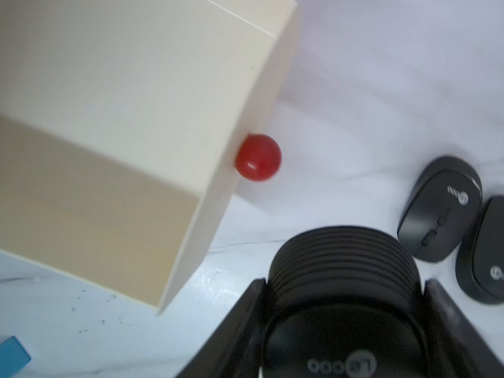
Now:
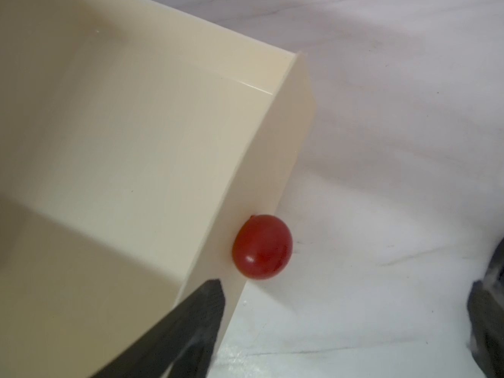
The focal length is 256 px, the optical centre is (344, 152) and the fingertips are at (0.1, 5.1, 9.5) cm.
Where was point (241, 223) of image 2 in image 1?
[241, 138]
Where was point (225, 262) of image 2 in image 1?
[228, 168]
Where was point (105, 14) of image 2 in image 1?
out of view
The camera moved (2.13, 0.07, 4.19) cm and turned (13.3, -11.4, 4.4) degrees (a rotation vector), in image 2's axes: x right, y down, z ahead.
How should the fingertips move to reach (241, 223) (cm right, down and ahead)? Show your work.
In image 1: (241, 138)
Lens distortion: small
Without the rotation = (241, 138) rotated by (-13.3, 11.4, -4.4) degrees = (297, 203)
Parallax in x = 297 − 241 = 56 px
Pixels from centre = 297 − 344 = -47 px
Depth = (focal length × move right − pixels from centre × move ahead) ÷ parallax = (256 × 2.13 − (-47) × 4.19) ÷ 56 = (545.28 − (-196.93)) ÷ 56 = 742.21 ÷ 56 = 13.3 cm
Right of the camera ≈ -5.3 cm
Down from the camera ≈ 3.4 cm
Offset = (right, down, depth) − fingertips = (-5.3, 3.4, 13.3) − (0.1, 5.1, 9.5) = (-5.4, -1.7, 3.8) cm
If I closed now, would that point be between the fingertips? no
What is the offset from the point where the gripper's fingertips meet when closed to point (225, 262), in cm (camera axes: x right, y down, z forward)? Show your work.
In image 1: (228, 168)
Lens distortion: small
Without the rotation = (228, 168) rotated by (-13.3, 11.4, -4.4) degrees = (285, 234)
Parallax in x = 285 − 225 = 60 px
Pixels from centre = 285 − 344 = -59 px
Depth = (focal length × move right − pixels from centre × move ahead) ÷ parallax = (256 × 2.13 − (-59) × 4.19) ÷ 60 = (545.28 − (-247.21)) ÷ 60 = 792.49 ÷ 60 = 13.2 cm
Right of the camera ≈ -6.1 cm
Down from the camera ≈ 5.3 cm
Offset = (right, down, depth) − fingertips = (-6.1, 5.3, 13.2) − (0.1, 5.1, 9.5) = (-6.2, 0.2, 3.7) cm
If I closed now, would that point be between the fingertips? no
